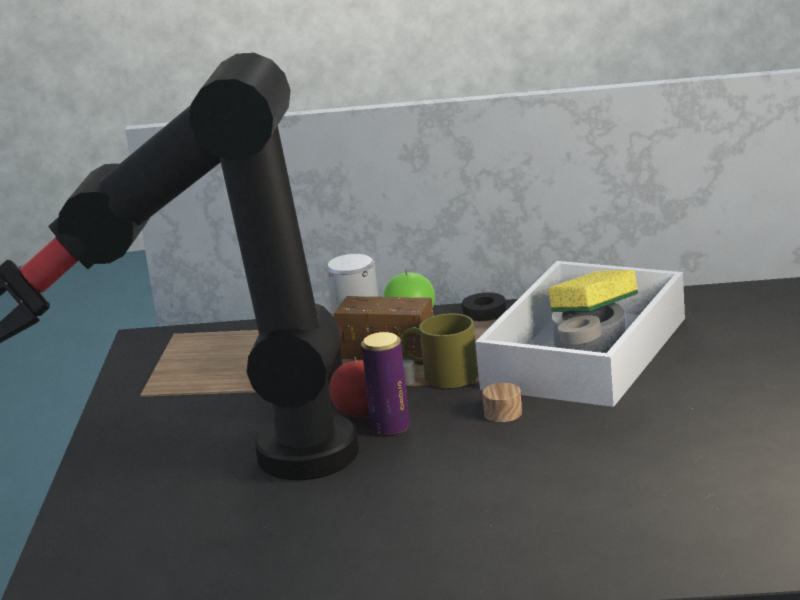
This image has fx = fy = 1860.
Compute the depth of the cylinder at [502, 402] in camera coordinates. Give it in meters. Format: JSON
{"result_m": 2.51}
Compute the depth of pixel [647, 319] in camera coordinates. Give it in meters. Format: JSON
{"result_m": 2.62}
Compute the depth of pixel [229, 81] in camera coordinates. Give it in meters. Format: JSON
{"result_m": 2.23}
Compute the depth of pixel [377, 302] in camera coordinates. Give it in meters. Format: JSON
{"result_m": 2.75}
